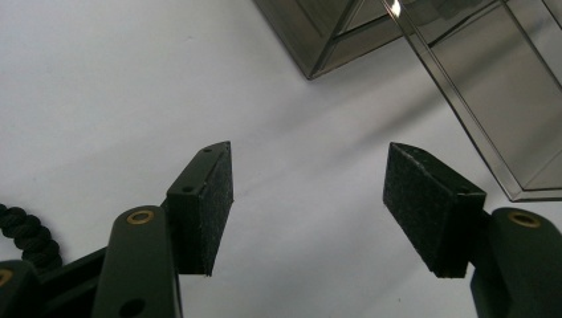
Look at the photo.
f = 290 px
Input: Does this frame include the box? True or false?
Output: true
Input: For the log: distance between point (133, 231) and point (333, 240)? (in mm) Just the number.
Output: 109
